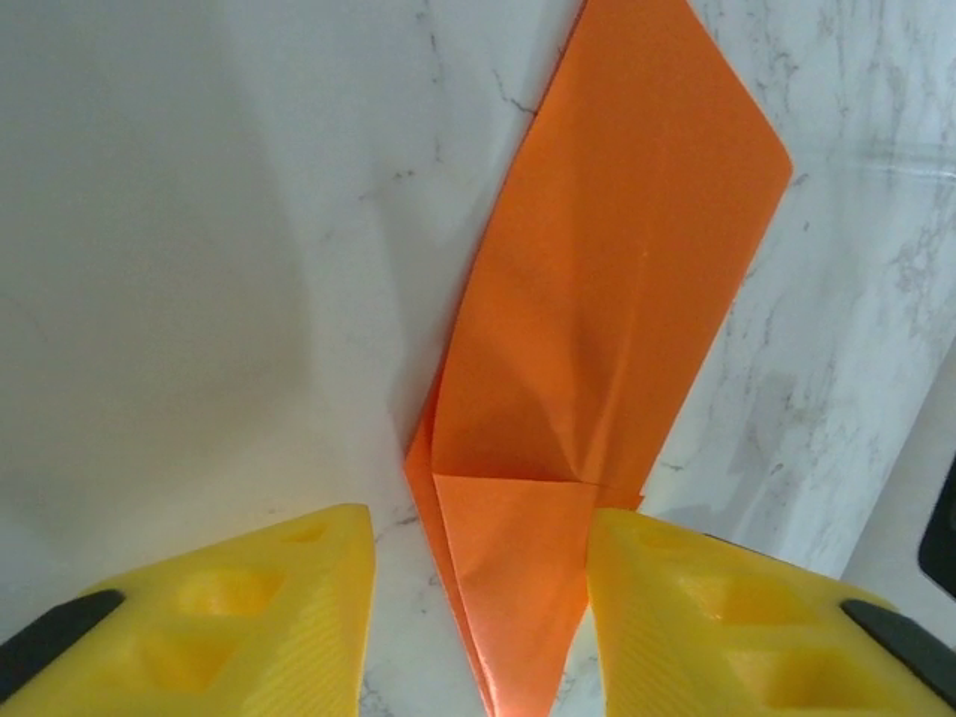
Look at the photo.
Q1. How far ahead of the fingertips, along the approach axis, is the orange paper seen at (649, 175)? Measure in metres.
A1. 0.059 m

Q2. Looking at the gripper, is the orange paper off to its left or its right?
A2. right

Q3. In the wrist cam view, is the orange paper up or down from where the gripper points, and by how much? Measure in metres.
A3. up by 0.045 m

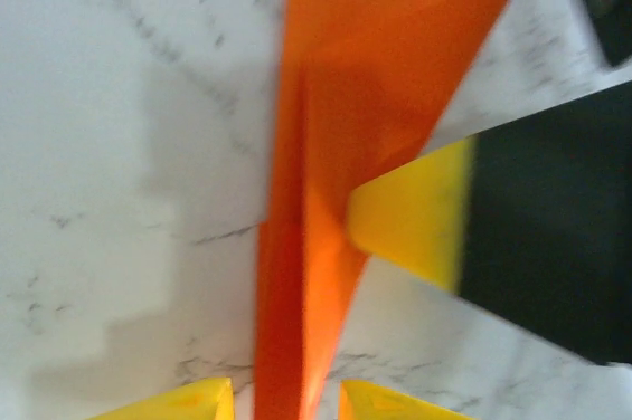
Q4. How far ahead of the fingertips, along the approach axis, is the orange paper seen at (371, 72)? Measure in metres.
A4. 0.079 m

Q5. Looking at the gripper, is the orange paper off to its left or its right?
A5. right

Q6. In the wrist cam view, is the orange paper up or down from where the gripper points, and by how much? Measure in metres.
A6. up by 0.059 m

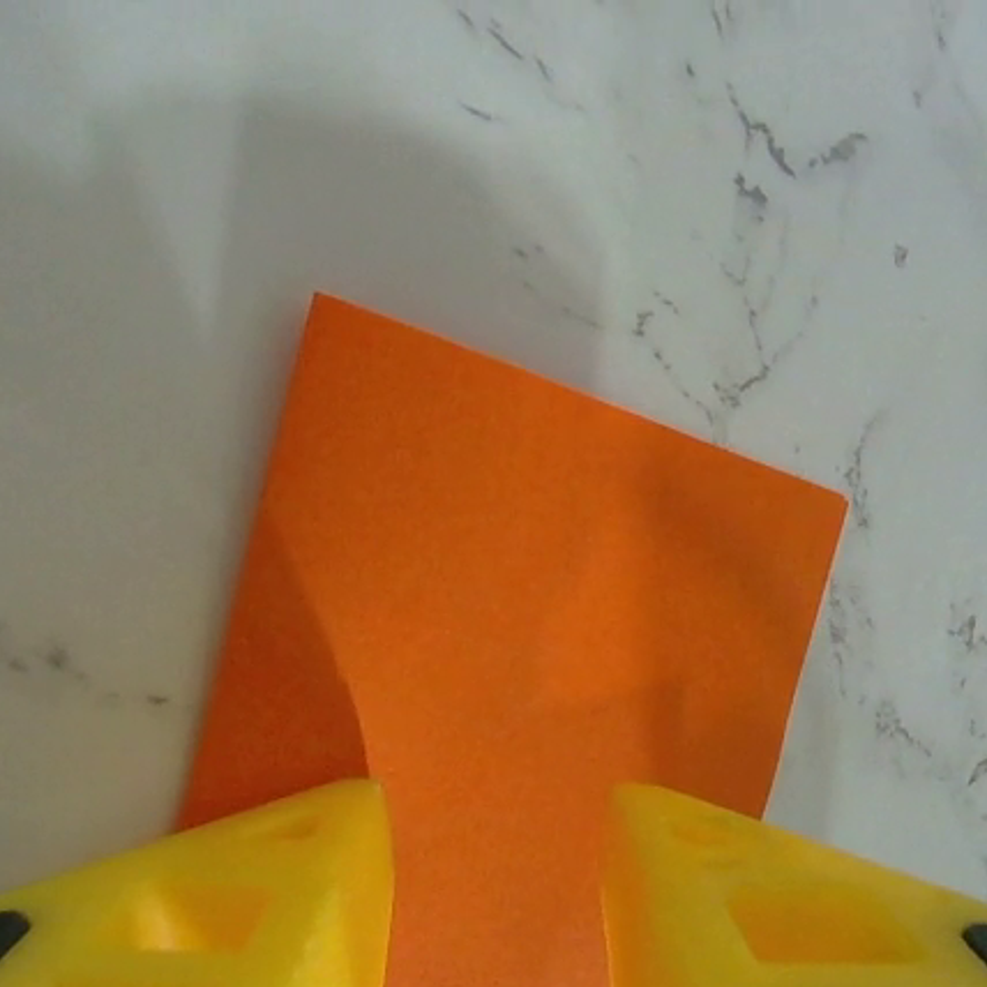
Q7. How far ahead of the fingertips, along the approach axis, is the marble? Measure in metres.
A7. 0.073 m

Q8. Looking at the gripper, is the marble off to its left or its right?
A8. right

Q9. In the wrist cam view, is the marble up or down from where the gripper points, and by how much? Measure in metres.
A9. up by 0.046 m

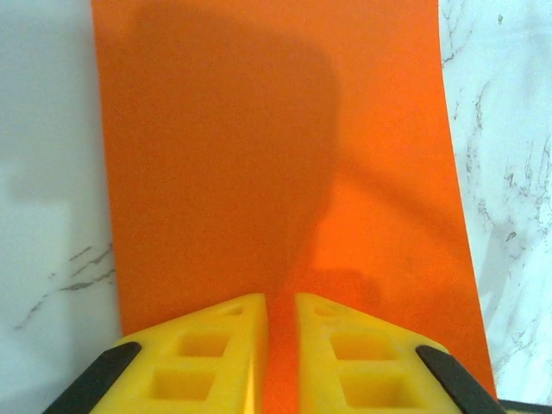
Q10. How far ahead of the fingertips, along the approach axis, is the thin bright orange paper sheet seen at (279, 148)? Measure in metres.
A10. 0.011 m

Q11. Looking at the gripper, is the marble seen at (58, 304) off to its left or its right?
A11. left

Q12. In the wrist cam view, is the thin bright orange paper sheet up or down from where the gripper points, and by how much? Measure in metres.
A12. up by 0.044 m

